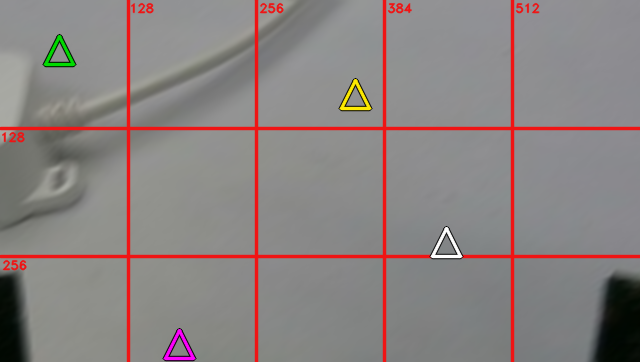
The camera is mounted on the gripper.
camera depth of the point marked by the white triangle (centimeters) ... 18.7
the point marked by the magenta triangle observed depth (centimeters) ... 16.3
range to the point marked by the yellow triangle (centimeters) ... 24.2
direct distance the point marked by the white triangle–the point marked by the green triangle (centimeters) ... 20.2
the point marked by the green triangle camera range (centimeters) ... 27.6
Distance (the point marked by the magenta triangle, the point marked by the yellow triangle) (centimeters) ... 12.4
